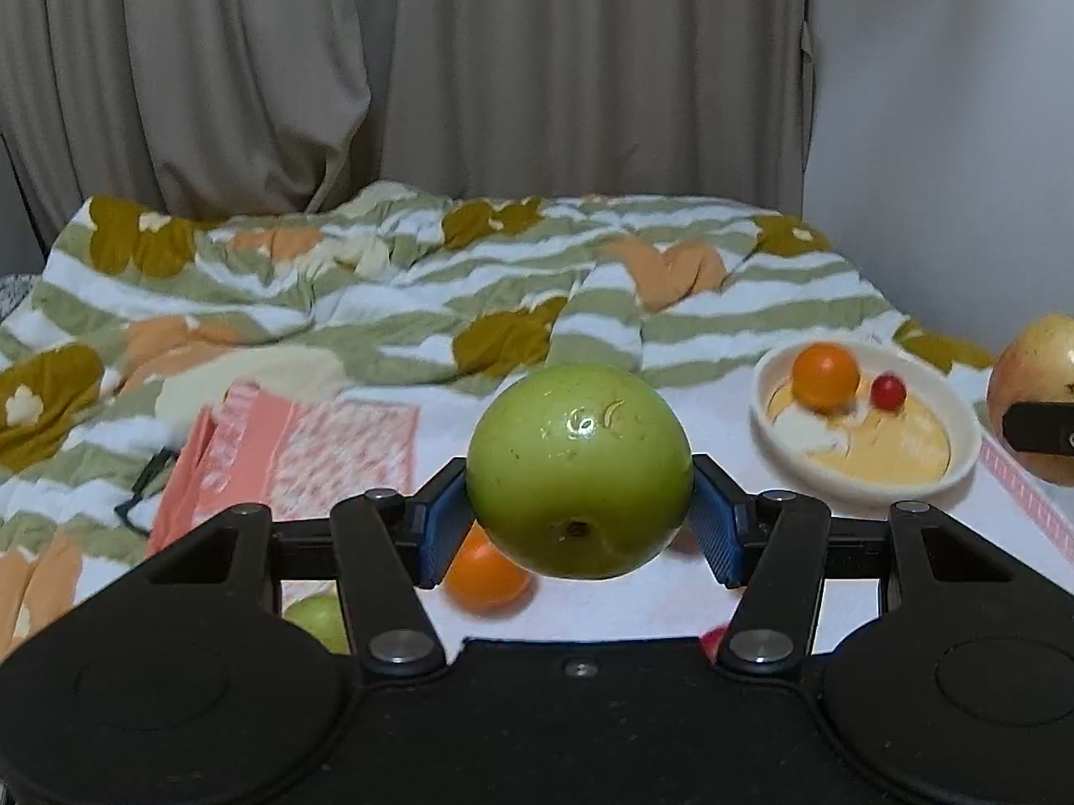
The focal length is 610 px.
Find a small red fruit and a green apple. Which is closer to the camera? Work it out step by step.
Small red fruit: pixel (887, 390), depth ≈ 47.2 cm
Green apple: pixel (578, 456), depth ≈ 12.1 cm
Comparison: 12.1 < 47.2
Closer: green apple
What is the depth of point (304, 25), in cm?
109.6
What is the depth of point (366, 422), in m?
0.48
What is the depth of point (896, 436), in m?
0.45
